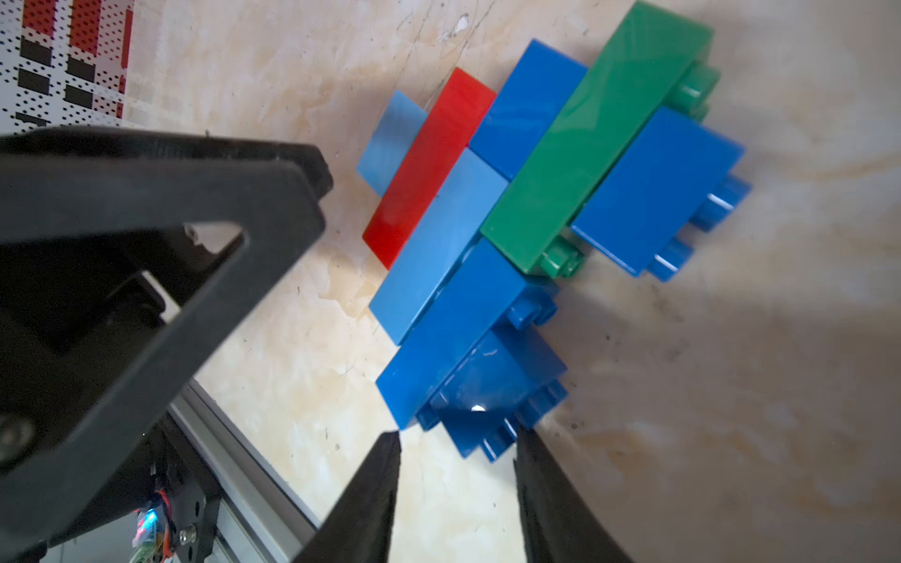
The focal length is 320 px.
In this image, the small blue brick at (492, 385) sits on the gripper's right.
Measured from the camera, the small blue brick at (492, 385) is 94 mm away.
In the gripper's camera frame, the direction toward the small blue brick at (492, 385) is up.
